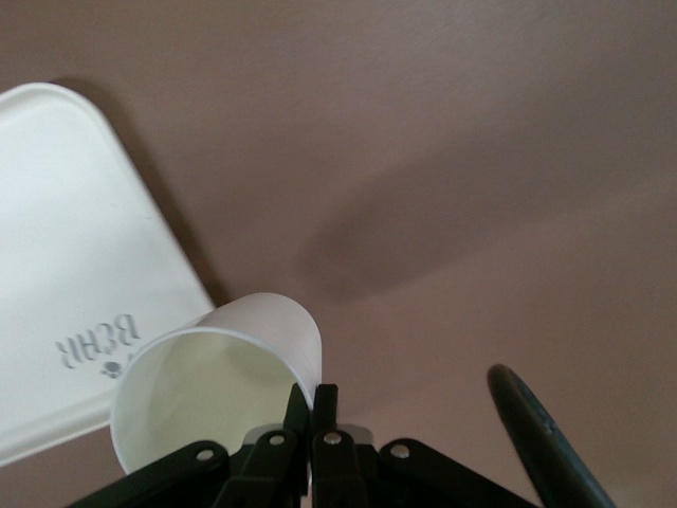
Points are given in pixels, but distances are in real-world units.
how far apart point <276, 260> and point <369, 356>
Round it.
10 cm
Point to the tray, then give the depth in centimetres. (Use 'missing' if it's out of view.)
<74, 308>, 28 cm
Locate the cup with one point. (Use 'missing' if it's out of view.)
<213, 385>
